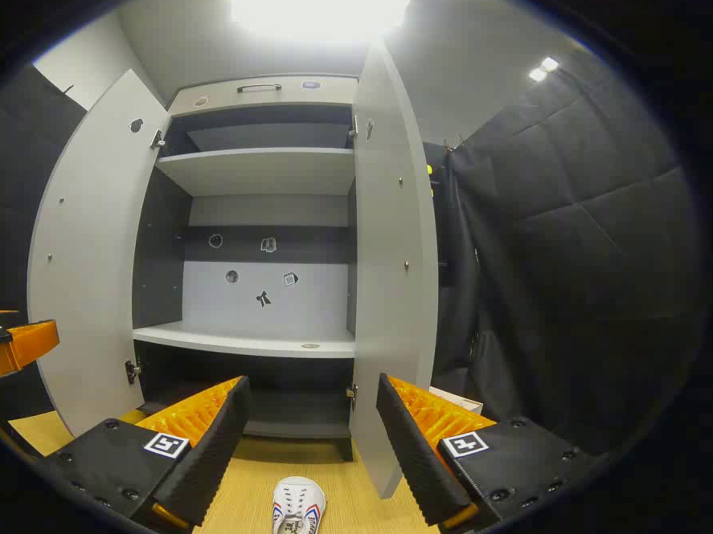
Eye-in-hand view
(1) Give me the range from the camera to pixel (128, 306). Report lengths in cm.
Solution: 35 cm
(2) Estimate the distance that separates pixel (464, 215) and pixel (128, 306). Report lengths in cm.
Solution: 133 cm
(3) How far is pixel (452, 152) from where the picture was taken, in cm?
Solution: 121 cm
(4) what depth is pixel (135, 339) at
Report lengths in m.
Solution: 0.36 m
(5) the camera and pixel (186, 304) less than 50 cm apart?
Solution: no
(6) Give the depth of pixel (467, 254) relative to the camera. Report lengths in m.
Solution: 1.13 m
